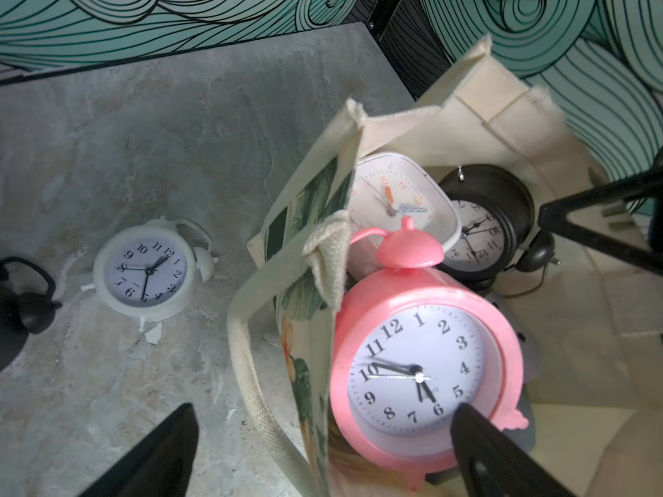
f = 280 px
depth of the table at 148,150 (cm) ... 33.9
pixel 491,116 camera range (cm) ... 21.0
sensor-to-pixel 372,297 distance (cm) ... 15.4
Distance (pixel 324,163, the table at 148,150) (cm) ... 30.2
